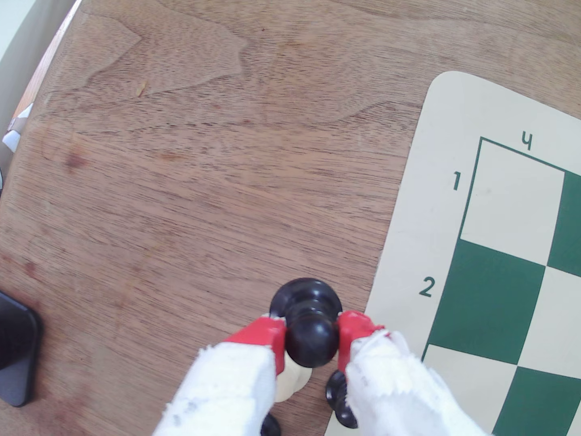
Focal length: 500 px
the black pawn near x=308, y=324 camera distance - 115 millimeters
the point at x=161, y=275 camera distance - 170 millimeters
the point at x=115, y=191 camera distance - 174 millimeters
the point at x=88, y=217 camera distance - 175 millimeters
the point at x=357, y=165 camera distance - 168 millimeters
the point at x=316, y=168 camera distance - 169 millimeters
